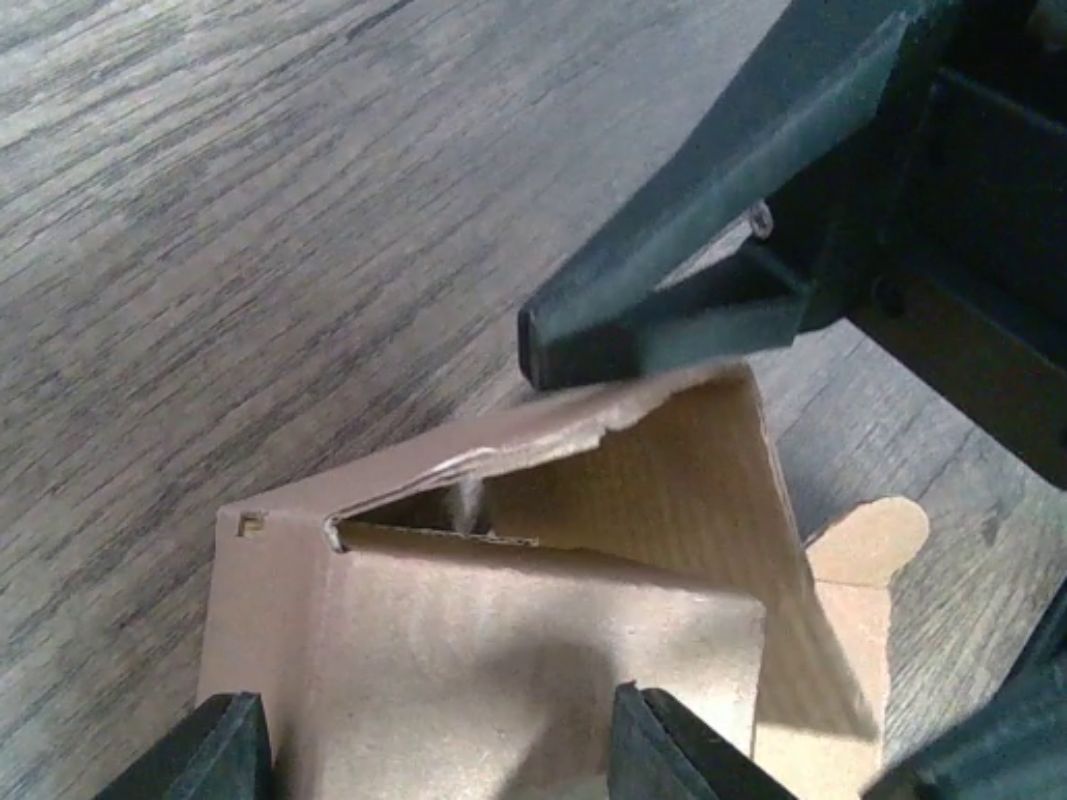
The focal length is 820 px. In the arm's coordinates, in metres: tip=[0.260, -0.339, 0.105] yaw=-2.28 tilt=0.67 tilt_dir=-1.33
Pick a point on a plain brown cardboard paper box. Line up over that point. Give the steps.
Plain brown cardboard paper box: at (434, 668)
Spot straight below the gripper: (440, 738)
Error right in the picture ≈ -0.004 m
Error up in the picture ≈ 0.010 m
Picture right, in the arm's axes = (cos(yaw), sin(yaw)) = (cos(-2.28), sin(-2.28)) = (-0.651, -0.759)
Picture up, in the arm's axes = (-sin(yaw), cos(yaw)) = (0.759, -0.651)
Move = error right * picture right + error up * picture up = -0.004 * (-0.651, -0.759) + 0.010 * (0.759, -0.651) = (0.010, -0.003) m
Target = tip + move = (0.260, -0.339) + (0.010, -0.003) = (0.270, -0.342) m
Length of the move = sqrt(0.010^2 + (-0.003)^2) = 0.010 m
Lined up to begin with (within 0.02 m)? 0.010 < 0.02, so yes
